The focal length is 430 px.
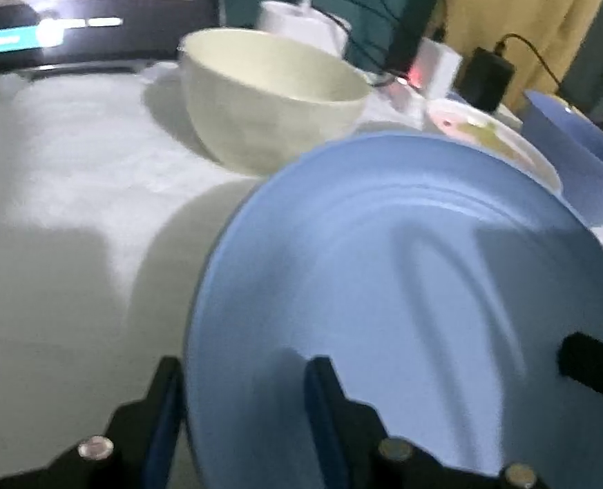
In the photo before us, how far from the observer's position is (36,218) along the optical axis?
0.182 meters

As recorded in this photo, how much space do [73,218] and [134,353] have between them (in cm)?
8.4

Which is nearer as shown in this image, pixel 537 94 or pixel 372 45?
pixel 537 94

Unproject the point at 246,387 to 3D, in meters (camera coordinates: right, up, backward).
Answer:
(-0.015, -0.041, -0.115)

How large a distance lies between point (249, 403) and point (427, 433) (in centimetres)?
6.8

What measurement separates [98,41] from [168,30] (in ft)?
0.203

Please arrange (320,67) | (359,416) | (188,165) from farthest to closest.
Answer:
(320,67) → (188,165) → (359,416)

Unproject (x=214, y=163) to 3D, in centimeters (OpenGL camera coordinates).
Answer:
(-5.3, 5.1, -25.8)

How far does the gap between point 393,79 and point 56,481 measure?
47.0 cm

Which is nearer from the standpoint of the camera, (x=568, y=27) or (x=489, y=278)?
(x=489, y=278)

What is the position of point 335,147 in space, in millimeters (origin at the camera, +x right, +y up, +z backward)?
(13, 37, -160)

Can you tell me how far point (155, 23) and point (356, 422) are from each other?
1.138ft

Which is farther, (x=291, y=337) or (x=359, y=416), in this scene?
(x=291, y=337)

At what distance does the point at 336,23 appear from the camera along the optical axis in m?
0.369

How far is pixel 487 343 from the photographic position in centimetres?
16.2

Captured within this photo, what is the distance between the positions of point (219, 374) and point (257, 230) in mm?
50

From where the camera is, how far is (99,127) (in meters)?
0.252

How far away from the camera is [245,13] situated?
1.298ft

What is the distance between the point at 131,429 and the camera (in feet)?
0.260

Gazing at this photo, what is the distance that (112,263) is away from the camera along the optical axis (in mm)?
179

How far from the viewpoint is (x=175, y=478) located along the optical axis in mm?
124

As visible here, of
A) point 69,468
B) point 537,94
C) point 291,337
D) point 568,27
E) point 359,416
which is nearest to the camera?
point 69,468

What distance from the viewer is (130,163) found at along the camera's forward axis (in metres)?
0.234
